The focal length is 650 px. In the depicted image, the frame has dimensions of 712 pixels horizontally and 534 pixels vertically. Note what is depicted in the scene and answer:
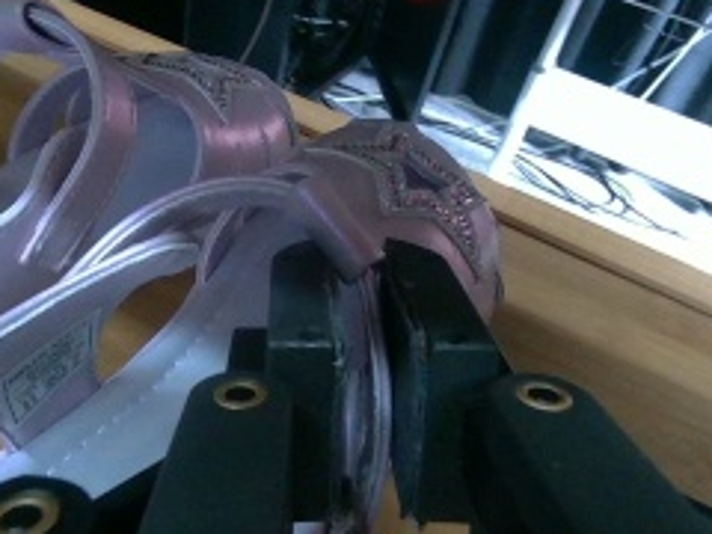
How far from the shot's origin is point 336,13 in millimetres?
1869

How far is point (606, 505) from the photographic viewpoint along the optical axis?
58 mm

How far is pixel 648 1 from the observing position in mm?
1748

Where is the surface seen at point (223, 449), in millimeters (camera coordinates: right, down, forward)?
(-13, 18, 62)

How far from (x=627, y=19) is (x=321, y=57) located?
32.88 inches

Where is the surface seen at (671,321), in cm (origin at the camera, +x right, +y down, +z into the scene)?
(10.3, 1.8, 22.2)

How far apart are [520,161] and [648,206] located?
381 millimetres

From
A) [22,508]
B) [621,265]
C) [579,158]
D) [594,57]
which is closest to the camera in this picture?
[22,508]

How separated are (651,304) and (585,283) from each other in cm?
2.2

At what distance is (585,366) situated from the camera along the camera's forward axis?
19.6 cm

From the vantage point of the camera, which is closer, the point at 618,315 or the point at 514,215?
the point at 618,315

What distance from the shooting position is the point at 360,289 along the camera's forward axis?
0.334 ft

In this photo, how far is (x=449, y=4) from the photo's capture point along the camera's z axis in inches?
59.31

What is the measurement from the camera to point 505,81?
81.93 inches

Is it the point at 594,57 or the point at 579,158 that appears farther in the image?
the point at 579,158

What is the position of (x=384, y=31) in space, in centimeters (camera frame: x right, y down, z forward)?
(7.8, -69.4, 191.1)

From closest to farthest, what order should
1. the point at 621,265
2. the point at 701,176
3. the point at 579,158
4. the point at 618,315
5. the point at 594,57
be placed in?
the point at 618,315, the point at 621,265, the point at 701,176, the point at 594,57, the point at 579,158

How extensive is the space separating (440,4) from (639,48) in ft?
2.002

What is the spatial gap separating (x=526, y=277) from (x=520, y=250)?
0.047 ft

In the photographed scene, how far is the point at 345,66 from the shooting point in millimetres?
1979

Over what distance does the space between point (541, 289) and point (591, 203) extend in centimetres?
179.1

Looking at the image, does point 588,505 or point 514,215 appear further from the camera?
point 514,215

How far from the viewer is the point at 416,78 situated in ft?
5.466
